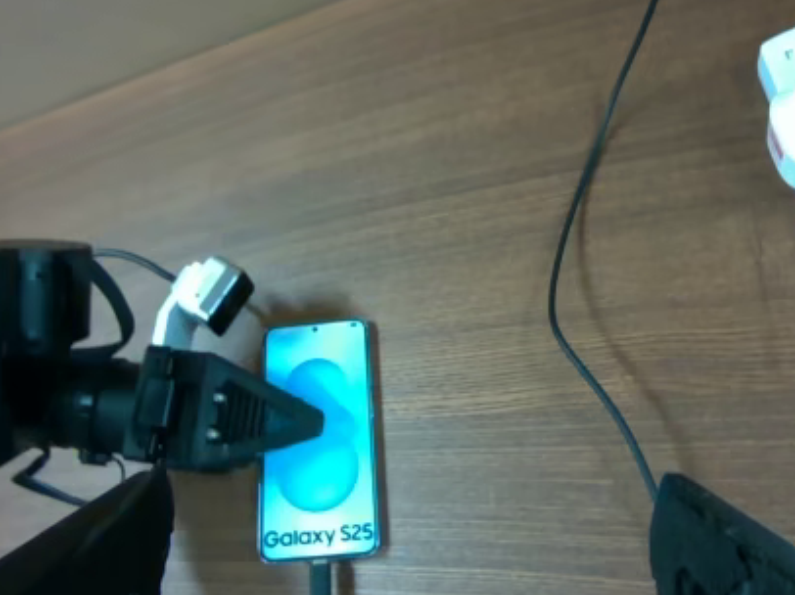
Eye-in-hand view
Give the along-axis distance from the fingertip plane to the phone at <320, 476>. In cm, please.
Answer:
22
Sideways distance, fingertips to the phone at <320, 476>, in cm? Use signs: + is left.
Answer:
+6
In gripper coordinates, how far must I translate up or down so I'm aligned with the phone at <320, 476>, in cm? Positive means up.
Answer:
-20
